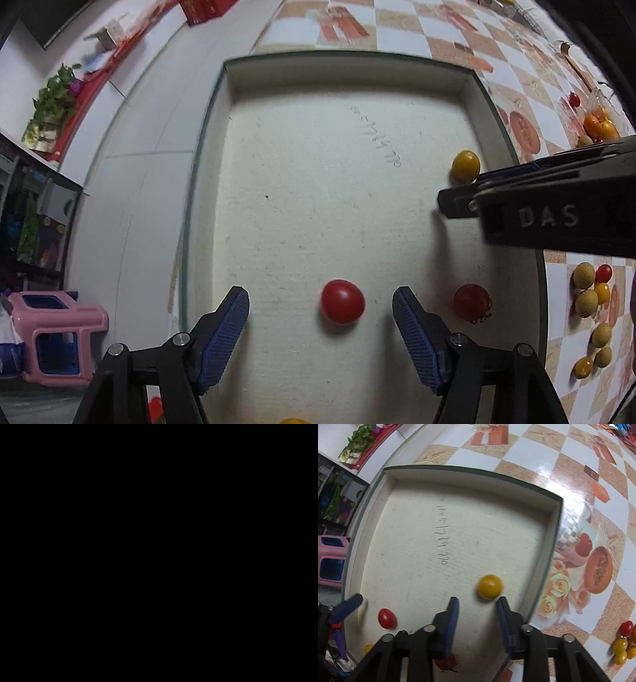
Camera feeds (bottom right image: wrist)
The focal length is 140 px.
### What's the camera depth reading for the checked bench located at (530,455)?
about 5.8 inches

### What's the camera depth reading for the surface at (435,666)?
about 4.8 inches

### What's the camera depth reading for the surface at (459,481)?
about 5.4 inches

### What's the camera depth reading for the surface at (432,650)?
about 2.4 inches

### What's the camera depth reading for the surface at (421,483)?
about 6.2 inches

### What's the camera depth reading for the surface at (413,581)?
about 5.5 inches

